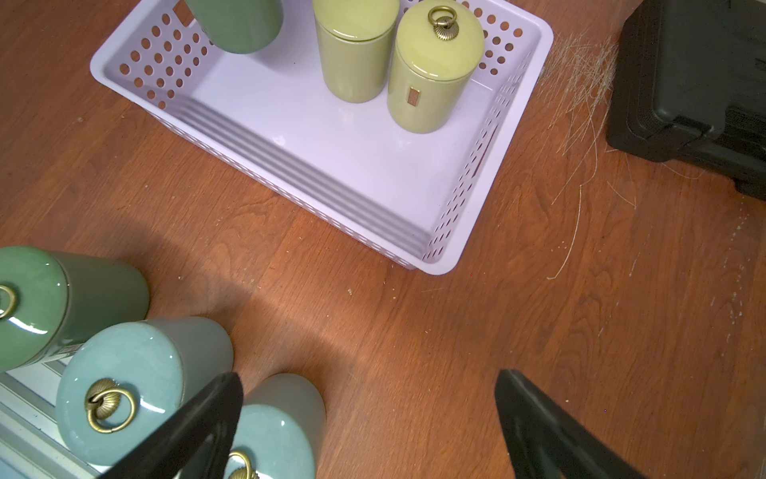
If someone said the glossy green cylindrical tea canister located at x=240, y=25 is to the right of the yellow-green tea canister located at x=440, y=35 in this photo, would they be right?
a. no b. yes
a
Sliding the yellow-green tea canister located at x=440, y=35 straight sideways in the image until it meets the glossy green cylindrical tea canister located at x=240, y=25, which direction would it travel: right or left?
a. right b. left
b
